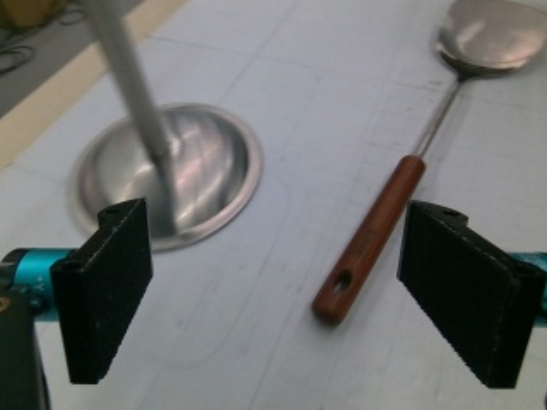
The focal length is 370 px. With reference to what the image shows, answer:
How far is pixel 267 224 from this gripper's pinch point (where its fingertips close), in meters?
0.132

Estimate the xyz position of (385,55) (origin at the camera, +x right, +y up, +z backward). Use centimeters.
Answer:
(10.5, 14.1, -36.1)

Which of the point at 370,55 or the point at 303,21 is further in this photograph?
the point at 303,21

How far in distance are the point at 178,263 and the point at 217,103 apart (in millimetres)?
159

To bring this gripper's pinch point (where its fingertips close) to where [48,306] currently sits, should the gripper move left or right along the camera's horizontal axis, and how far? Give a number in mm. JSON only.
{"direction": "left", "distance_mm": 43}

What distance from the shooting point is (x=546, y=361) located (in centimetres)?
19.6

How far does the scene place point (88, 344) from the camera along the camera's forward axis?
0.222 feet

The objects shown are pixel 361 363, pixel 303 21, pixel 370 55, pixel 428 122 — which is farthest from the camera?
pixel 303 21

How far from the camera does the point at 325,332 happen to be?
20.4cm

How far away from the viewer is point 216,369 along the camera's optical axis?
192 mm

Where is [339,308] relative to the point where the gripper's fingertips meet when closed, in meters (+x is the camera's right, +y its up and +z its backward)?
(0.034, -0.046, -0.081)

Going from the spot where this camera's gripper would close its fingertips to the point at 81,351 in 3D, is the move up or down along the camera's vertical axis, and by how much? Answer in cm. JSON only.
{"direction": "down", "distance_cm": 2.1}

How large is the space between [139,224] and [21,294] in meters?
0.033

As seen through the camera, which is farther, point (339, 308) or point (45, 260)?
point (339, 308)

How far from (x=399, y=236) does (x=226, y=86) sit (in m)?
0.203

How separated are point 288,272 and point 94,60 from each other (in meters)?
0.315

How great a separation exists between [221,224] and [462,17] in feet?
1.005

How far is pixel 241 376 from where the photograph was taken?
190 mm

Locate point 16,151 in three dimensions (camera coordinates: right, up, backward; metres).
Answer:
(-0.218, 0.046, -0.294)

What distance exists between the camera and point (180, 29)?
40.5 cm

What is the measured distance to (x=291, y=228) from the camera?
0.244 m

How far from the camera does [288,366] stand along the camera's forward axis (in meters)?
0.193

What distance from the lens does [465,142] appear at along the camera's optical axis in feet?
0.946

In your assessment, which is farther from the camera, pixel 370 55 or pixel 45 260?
pixel 370 55

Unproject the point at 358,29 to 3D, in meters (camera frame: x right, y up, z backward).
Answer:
(0.086, 0.181, -0.391)

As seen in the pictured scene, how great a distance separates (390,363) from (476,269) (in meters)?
0.135

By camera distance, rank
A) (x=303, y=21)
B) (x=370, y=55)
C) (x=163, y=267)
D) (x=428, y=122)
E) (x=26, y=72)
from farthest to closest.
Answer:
(x=26, y=72)
(x=303, y=21)
(x=370, y=55)
(x=428, y=122)
(x=163, y=267)
